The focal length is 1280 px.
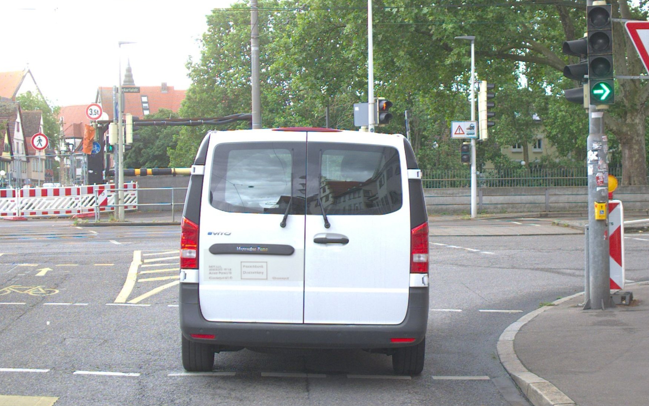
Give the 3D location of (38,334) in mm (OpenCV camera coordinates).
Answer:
(-2646, 1205, 11769)

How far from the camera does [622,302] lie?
14.4 meters

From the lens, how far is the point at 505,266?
20775 mm

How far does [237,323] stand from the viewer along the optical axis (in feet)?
28.8

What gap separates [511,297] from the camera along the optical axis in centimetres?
1610

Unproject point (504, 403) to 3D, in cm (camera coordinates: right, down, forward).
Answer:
(124, 137, 879)

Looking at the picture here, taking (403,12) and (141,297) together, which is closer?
(141,297)

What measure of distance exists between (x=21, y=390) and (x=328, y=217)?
8.01 ft

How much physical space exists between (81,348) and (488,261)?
11.5 meters

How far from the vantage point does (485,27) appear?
38.8 m

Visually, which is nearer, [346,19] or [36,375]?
[36,375]

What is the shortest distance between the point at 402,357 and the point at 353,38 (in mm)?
37482

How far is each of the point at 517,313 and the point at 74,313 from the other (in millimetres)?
4930

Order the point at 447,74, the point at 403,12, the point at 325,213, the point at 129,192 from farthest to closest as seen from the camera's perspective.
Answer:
the point at 447,74 → the point at 129,192 → the point at 403,12 → the point at 325,213

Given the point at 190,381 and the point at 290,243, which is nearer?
the point at 290,243

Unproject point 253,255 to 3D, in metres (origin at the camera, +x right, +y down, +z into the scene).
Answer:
(-0.49, 0.36, 8.78)

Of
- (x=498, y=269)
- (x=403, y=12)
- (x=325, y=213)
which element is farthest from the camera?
(x=403, y=12)

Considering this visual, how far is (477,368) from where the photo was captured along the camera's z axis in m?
10.4

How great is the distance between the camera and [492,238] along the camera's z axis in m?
26.3

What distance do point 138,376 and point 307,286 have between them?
171 centimetres

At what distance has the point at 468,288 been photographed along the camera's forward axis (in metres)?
16.9

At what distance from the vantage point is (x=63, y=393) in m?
8.79

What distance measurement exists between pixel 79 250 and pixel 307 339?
52.3 feet
